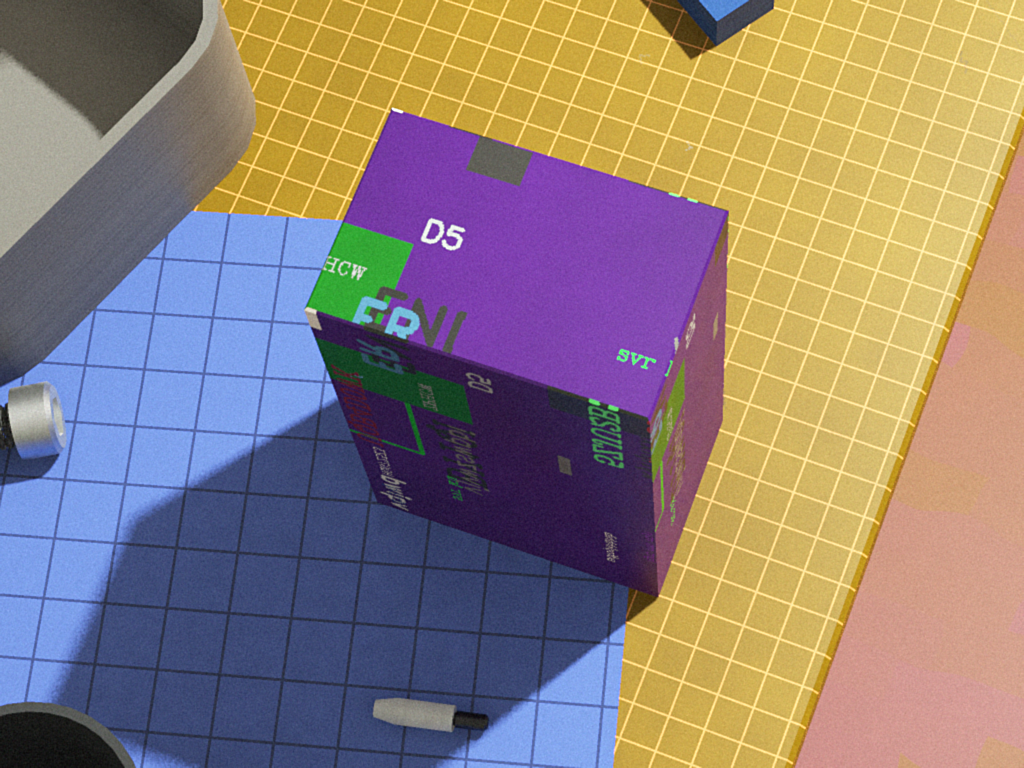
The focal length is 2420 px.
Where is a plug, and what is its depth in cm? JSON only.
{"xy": [428, 715], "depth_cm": 77.1}
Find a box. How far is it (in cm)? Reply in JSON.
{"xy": [527, 347], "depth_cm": 64.6}
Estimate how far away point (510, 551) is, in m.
0.798
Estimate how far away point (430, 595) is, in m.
0.794
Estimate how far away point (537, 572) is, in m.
0.795
